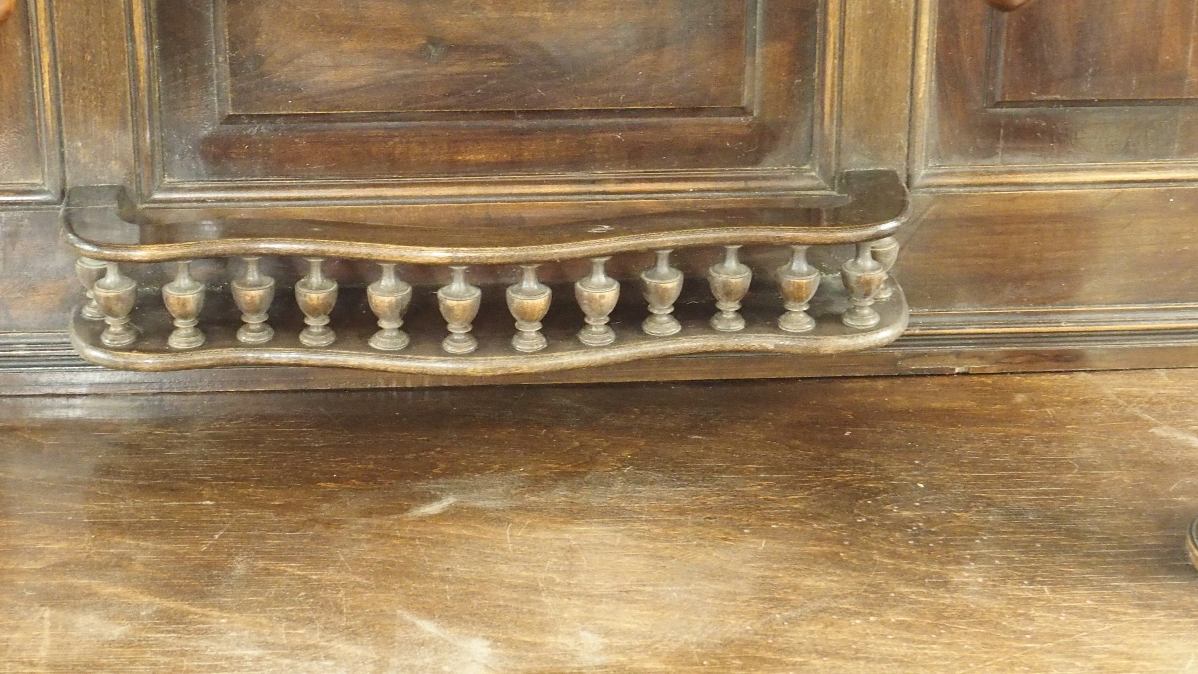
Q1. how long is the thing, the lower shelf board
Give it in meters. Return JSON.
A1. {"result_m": 0.51}

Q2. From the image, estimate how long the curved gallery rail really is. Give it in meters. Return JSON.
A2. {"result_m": 0.49}

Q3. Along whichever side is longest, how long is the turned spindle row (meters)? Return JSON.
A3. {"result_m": 0.49}

